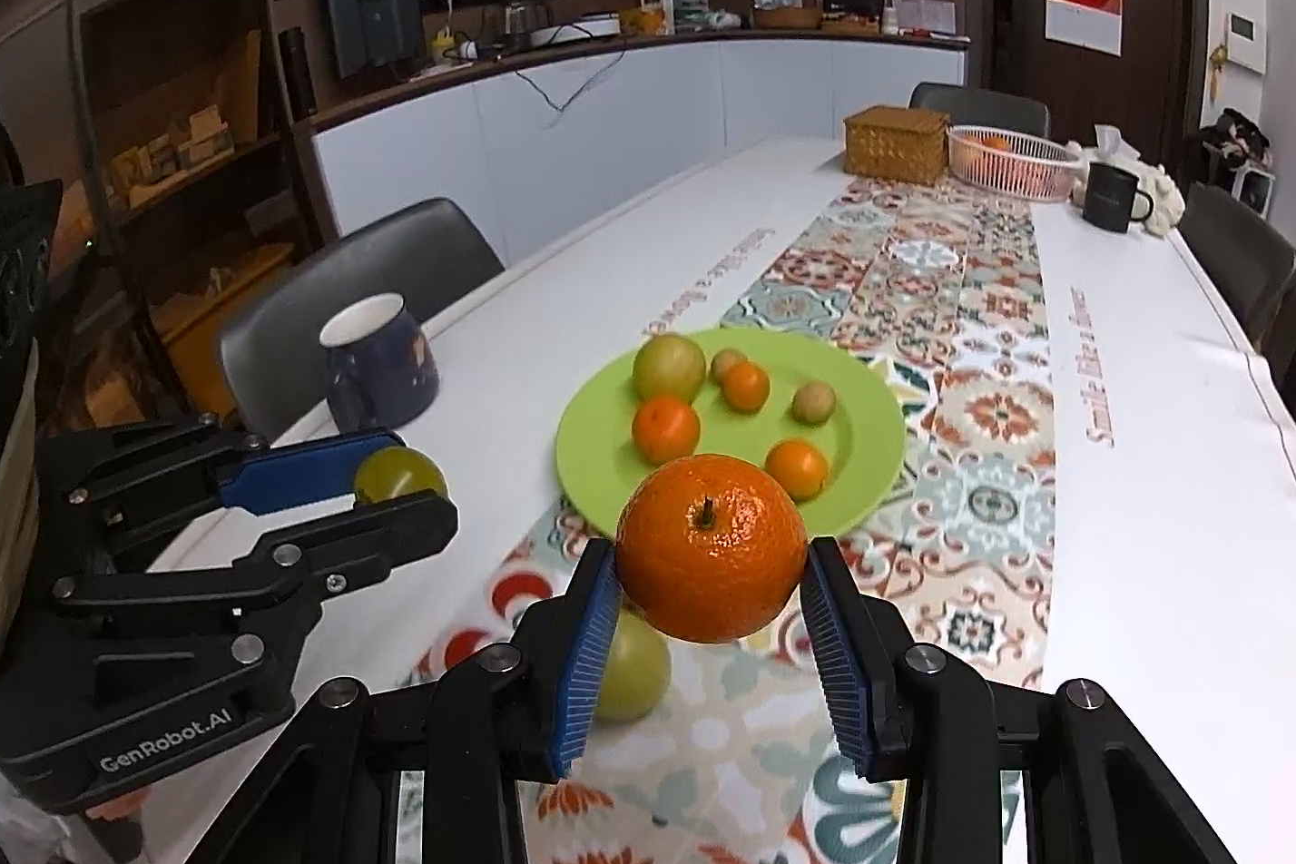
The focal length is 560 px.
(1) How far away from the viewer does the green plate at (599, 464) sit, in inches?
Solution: Roughly 13.1in from the viewpoint.
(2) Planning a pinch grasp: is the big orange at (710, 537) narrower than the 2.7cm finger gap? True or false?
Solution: False.
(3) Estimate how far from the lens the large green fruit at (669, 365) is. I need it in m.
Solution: 0.358m.
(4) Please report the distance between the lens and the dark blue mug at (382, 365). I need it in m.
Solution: Its depth is about 0.361m.
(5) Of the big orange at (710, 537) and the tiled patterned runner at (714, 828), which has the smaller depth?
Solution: The big orange.
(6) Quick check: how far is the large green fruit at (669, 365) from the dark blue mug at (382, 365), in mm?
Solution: Estimated: 215mm.
